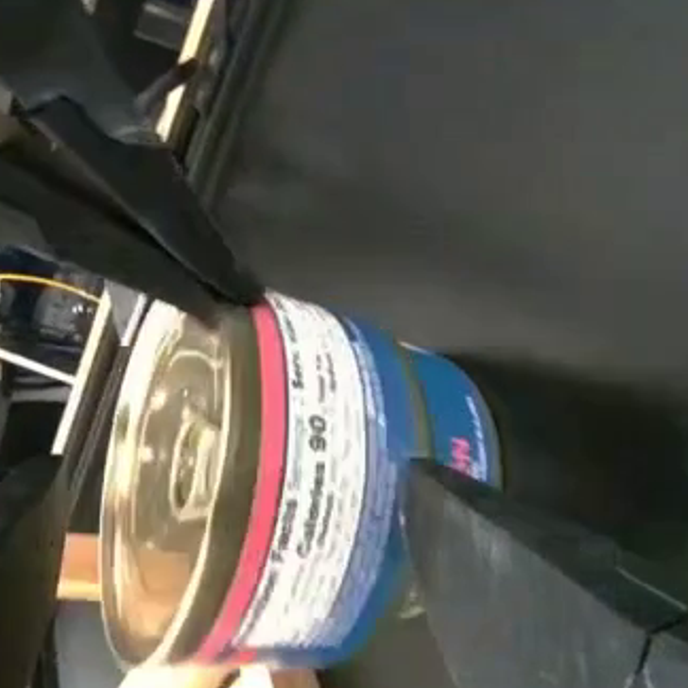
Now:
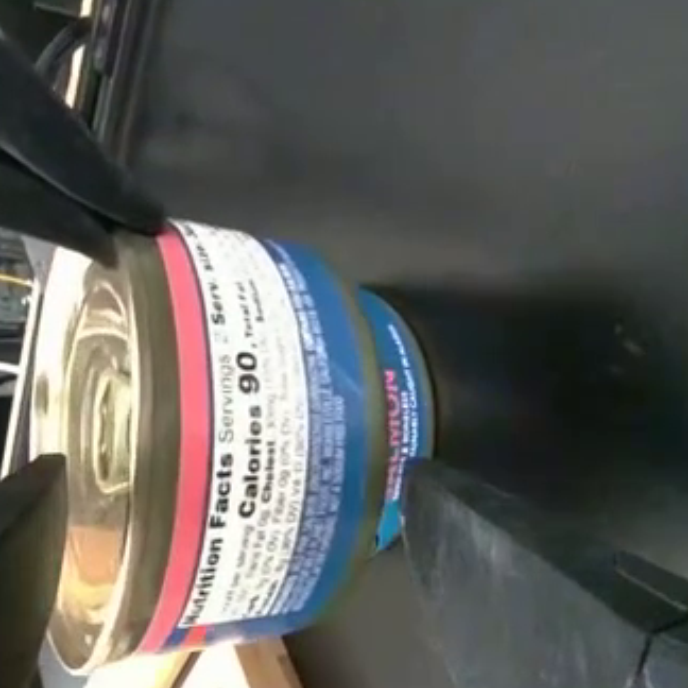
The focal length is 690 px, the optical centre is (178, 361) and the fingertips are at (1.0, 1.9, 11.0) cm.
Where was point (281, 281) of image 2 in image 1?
[353, 357]
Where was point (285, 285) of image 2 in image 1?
[356, 361]
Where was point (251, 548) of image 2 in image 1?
[302, 585]
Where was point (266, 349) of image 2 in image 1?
[335, 415]
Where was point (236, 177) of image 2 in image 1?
[320, 226]
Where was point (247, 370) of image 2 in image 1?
[317, 431]
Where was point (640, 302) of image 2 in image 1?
out of view
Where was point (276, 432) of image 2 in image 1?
[336, 487]
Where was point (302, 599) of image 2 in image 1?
[341, 637]
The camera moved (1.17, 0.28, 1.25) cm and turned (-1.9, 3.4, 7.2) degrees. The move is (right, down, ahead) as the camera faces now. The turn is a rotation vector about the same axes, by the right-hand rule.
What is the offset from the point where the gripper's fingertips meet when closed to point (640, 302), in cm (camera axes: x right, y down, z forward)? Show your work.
Match in image 1: out of view, so can't triangulate
Estimated depth ≈ 12.1 cm
Right of the camera = (x − centre x) × depth ÷ focal length = (640 − 178) × 12.1 ÷ 690 = 8.1 cm
Down from the camera = (y − centre y) × depth ÷ focal length = (302 − 361) × 12.1 ÷ 690 = -1.0 cm
Offset = (right, down, depth) − fingertips = (8.1, -1.0, 12.1) − (1.0, 1.9, 11.0) = (7.1, -2.9, 1.1) cm
Between the fingers? no
